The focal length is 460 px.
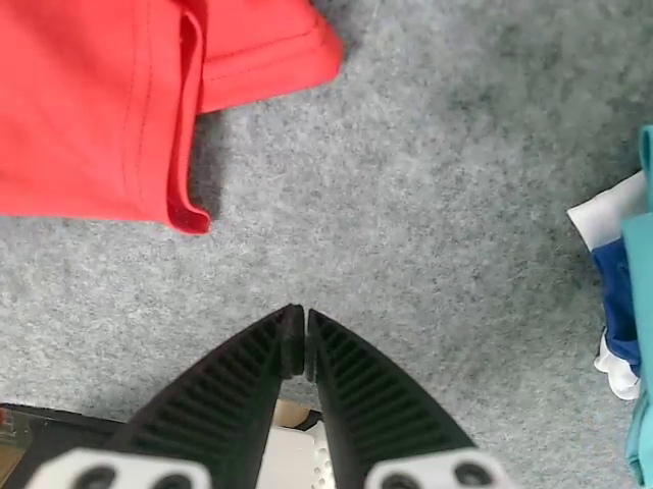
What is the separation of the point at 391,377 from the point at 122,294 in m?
0.17

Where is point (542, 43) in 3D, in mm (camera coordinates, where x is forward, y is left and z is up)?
(165, -73, 72)

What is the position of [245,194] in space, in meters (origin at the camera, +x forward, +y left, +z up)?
(0.199, 0.040, 0.022)

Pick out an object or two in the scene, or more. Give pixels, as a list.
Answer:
- teal shirt (643, 305)

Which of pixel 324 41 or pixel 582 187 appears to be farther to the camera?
pixel 582 187

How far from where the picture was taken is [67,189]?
0.658 feet

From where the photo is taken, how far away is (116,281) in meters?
0.22

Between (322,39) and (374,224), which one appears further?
(374,224)

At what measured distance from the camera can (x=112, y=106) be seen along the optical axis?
17.5 centimetres

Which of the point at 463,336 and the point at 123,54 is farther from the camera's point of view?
the point at 463,336

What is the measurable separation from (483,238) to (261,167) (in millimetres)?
102

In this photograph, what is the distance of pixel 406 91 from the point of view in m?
0.18

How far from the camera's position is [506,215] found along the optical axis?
199 mm

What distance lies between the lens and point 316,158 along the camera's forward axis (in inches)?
7.48

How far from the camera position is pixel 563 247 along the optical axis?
20.6 cm

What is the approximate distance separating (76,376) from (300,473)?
0.443 feet

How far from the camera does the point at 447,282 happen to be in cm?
21.7

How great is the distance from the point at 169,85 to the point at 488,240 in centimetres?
14.4
